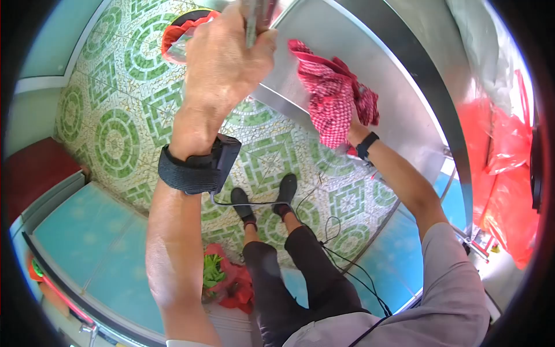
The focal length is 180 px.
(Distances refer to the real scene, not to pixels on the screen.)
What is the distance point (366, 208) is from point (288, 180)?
2.302 ft

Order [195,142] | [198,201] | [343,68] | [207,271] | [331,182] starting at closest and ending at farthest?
1. [195,142]
2. [198,201]
3. [343,68]
4. [207,271]
5. [331,182]

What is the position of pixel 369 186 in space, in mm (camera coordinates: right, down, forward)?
(682, 119, 1125)

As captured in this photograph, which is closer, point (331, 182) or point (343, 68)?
point (343, 68)

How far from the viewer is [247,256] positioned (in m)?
0.64

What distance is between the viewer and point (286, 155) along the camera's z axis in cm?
93.1

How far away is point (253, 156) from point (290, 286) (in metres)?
0.85

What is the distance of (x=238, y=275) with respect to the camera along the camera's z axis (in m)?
0.98

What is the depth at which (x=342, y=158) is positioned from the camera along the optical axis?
39.91 inches

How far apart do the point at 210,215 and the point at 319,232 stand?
2.395 feet

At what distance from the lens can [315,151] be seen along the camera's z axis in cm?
95.8

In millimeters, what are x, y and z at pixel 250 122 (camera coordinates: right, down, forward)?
(-113, -228, 844)

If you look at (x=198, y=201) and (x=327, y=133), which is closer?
(x=198, y=201)

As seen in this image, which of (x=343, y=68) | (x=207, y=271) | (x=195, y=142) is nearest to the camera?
(x=195, y=142)

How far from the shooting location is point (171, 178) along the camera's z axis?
0.13 meters

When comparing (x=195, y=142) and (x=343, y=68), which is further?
(x=343, y=68)

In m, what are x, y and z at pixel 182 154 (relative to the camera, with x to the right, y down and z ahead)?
(-0.076, -0.012, 0.133)

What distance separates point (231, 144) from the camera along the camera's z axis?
189 mm

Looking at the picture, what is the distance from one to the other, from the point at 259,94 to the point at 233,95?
0.72m

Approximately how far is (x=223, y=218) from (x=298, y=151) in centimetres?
57.5

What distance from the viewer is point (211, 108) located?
132 millimetres

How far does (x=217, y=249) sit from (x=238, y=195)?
0.32 metres

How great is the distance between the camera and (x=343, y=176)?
1052 millimetres
